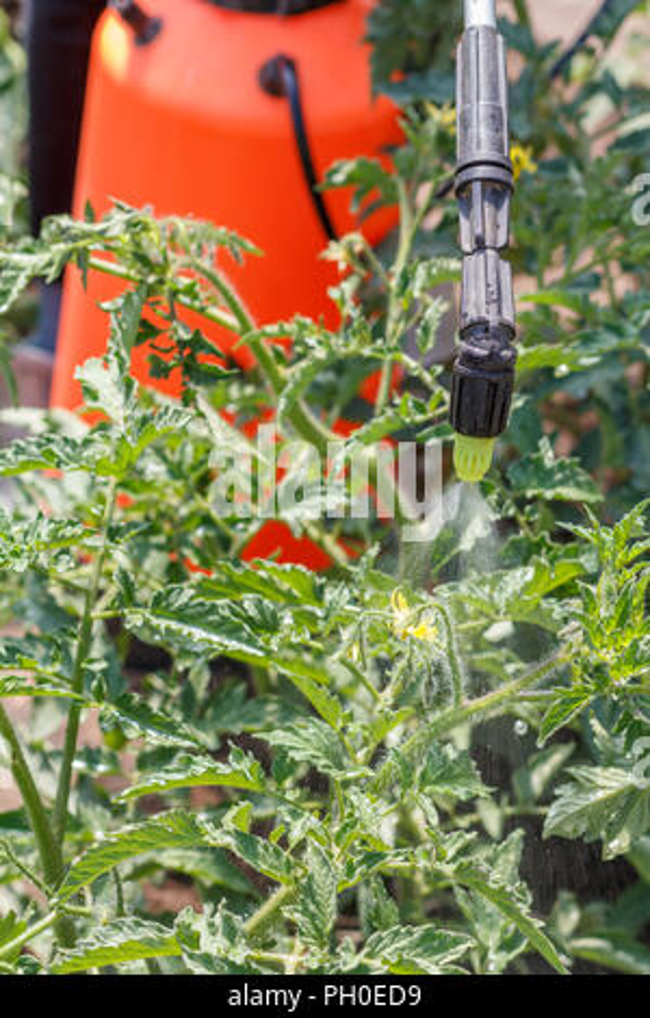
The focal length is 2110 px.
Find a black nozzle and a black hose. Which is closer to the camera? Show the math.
Black nozzle: pixel (482, 241), depth: about 74.3 cm
Black hose: pixel (291, 89), depth: about 120.5 cm
Compare the depths: 74.3 < 120.5
Closer to the camera: black nozzle
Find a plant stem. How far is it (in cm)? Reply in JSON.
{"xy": [81, 674], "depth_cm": 84.4}
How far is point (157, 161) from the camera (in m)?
1.239
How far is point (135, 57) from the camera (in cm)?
124.0
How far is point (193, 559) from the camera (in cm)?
99.2
